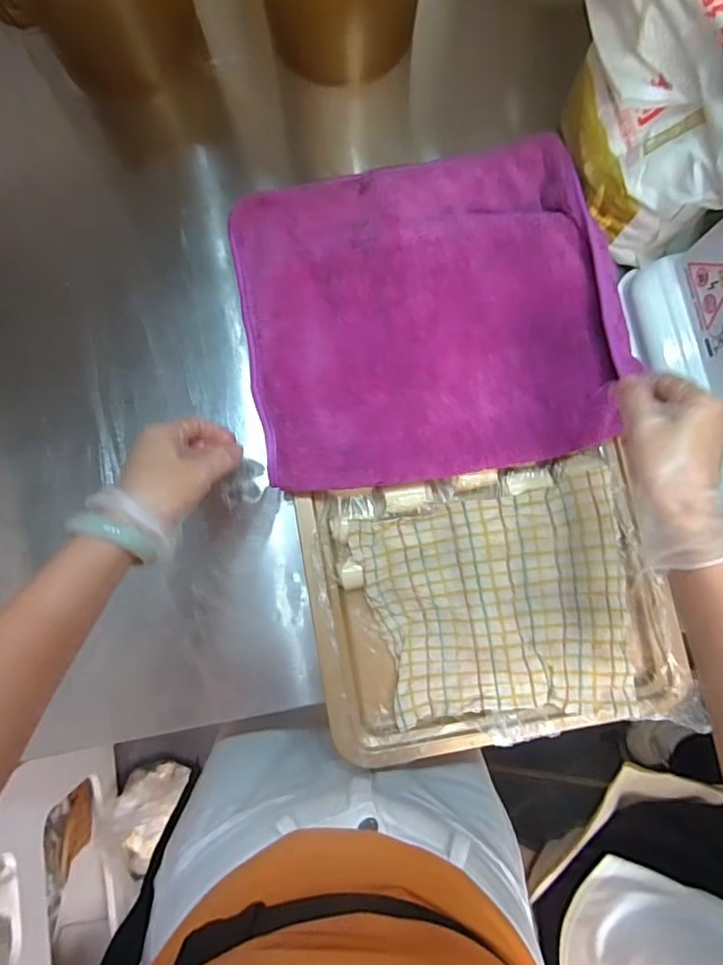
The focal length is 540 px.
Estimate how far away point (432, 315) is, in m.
0.49
